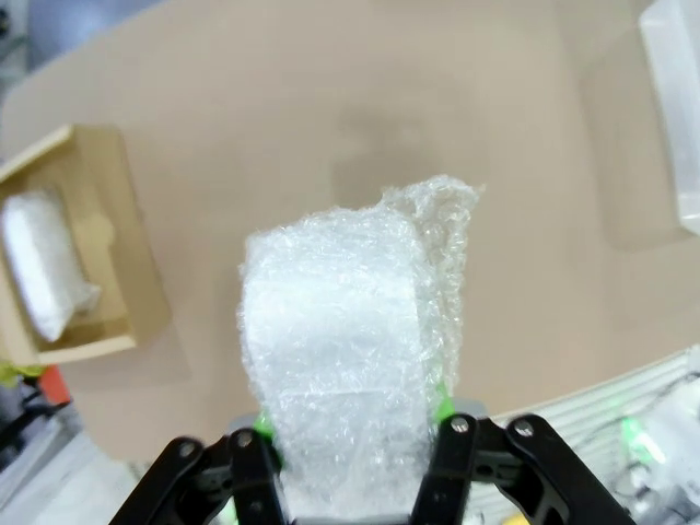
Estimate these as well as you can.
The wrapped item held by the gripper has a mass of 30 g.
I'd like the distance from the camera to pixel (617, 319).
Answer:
It's 434 millimeters away.
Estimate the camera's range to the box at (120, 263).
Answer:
362 millimeters, roughly.
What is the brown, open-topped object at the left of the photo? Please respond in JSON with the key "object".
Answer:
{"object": "cardboard box"}
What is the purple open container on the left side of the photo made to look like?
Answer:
It is brown, not purple, and resembles a cardboard box.
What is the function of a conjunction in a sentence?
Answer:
A conjunction joins words, phrases or clauses together.
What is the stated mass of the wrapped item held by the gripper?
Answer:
The stated mass of the wrapped item is 30 g.
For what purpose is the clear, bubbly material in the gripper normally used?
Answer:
It is normally used to cushion and protect items during shipping or storage.
